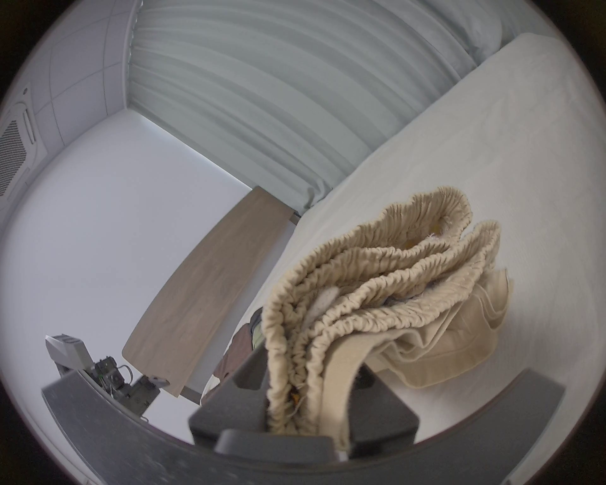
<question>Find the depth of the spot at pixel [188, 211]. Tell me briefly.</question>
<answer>I'd say 101.2 centimetres.</answer>
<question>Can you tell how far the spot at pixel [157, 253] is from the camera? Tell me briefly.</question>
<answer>It's 82.2 centimetres away.</answer>
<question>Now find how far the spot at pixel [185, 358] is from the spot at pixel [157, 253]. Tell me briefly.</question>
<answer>Looks like 64.7 centimetres.</answer>
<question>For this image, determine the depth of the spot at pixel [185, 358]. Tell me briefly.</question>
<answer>I'd say 63.7 centimetres.</answer>
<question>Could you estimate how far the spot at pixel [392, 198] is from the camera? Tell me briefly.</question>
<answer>Roughly 35.6 centimetres from the viewpoint.</answer>
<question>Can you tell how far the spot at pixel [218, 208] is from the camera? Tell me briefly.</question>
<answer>Looks like 113.7 centimetres.</answer>
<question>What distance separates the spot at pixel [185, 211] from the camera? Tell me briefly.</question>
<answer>It's about 100.5 centimetres away.</answer>
